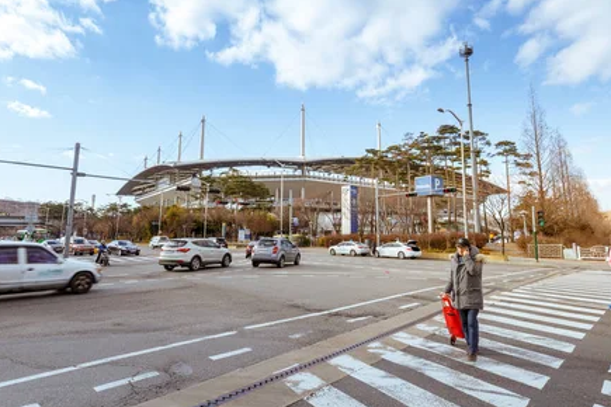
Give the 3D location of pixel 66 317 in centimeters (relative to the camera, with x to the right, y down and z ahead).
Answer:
(-530, 253, 923)

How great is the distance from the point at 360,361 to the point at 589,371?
3022 millimetres

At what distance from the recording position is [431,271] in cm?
2378

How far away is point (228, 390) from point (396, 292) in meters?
10.0

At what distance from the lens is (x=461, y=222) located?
7106cm

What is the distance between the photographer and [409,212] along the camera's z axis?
181ft

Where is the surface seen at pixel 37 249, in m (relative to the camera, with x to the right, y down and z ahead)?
(-7.80, 1.32, 11.93)

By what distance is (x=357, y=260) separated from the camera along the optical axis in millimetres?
33553

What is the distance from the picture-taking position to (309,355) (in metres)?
6.43

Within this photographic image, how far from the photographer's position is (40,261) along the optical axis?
1193 cm

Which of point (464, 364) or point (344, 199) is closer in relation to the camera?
point (464, 364)

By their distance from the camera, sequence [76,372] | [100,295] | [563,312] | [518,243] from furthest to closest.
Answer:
[518,243] → [100,295] → [563,312] → [76,372]

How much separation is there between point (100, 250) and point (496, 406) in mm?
25634

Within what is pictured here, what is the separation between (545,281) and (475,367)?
15194 millimetres

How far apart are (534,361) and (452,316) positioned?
124cm

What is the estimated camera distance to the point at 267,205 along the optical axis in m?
79.9

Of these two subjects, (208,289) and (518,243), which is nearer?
(208,289)

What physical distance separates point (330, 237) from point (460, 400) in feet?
173

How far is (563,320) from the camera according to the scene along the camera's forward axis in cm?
933

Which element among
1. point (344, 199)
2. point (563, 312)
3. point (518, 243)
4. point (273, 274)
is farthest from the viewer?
point (344, 199)

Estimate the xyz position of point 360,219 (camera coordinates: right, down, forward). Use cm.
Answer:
(790, 227, 6068)

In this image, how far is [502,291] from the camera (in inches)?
580

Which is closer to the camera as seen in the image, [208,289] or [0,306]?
[0,306]
